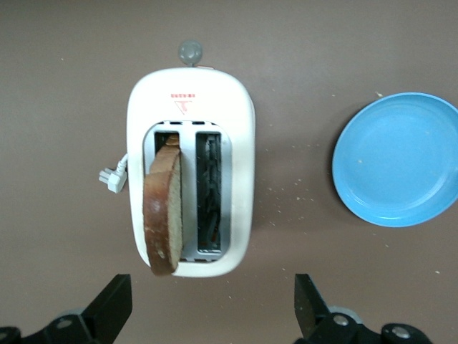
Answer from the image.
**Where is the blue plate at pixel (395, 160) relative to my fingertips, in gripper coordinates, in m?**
0.258 to the right, then 0.062 up, then 0.260 forward

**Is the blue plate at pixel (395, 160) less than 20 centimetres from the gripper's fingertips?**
no

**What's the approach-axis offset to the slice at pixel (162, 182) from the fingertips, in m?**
0.058

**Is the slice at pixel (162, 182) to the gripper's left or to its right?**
left

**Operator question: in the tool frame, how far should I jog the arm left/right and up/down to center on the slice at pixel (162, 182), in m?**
0.044 to the left, then 0.052 up

